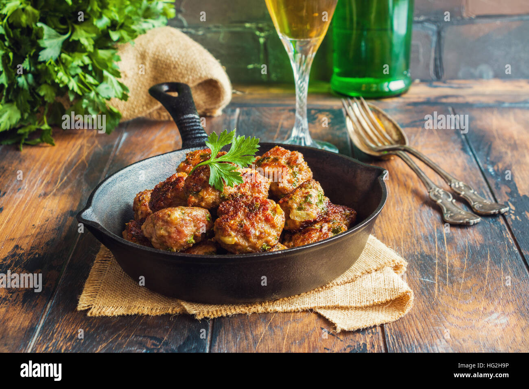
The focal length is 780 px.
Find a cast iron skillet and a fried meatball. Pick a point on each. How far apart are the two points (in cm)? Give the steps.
Cast iron skillet: pixel (232, 267), depth ≈ 45.6 cm
Fried meatball: pixel (248, 224), depth ≈ 47.7 cm
Gap across the image ≈ 2.6 cm
Depth gap = 47.7 − 45.6 = 2.1 cm
Total distance = √(gap across the image² + depth gap²) = √(2.6² + 2.1²) = 3.3 cm
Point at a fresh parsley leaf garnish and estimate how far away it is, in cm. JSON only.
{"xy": [232, 156], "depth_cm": 51.7}
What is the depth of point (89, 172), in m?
0.71
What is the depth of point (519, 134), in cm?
75.5
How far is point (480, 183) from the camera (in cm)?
66.2
